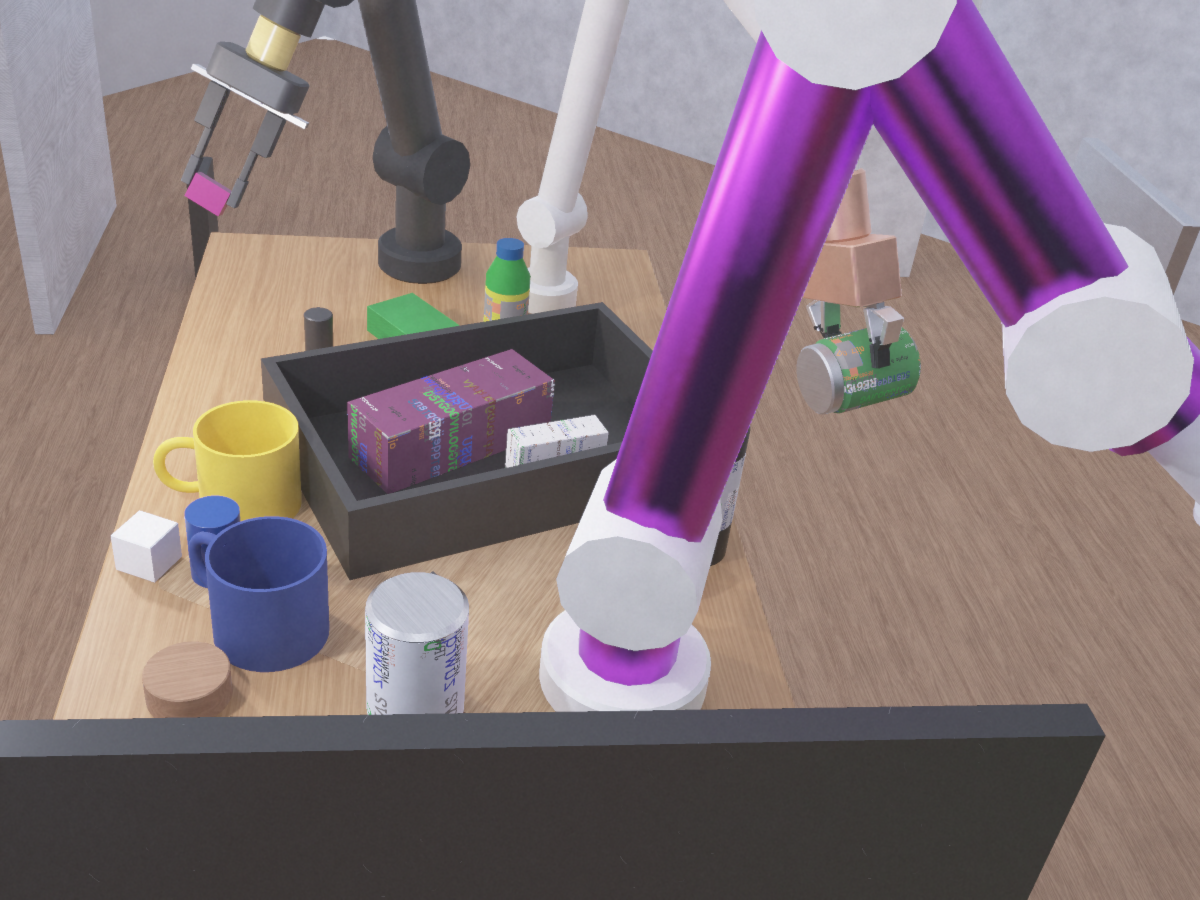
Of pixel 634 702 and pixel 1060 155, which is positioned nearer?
pixel 1060 155

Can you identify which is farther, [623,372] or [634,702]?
[623,372]

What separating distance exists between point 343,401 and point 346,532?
258 mm

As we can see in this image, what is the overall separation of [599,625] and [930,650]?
5.694ft

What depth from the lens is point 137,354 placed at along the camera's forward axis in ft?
10.145

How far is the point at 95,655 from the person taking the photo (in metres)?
0.972

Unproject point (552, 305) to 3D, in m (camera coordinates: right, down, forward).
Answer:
(-0.056, -0.172, 1.479)

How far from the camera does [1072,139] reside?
379.3cm

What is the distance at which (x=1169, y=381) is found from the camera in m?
0.717

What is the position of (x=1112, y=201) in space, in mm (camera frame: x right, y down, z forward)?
(1335, -647, 3240)

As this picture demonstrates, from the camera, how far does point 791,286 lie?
75.6 cm

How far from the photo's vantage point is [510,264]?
1.359m

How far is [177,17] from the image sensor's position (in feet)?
15.159

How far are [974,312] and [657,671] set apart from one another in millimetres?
3049

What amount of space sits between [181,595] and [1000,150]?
728 mm

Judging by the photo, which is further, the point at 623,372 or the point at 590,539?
the point at 623,372

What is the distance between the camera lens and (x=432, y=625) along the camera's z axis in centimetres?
87.8
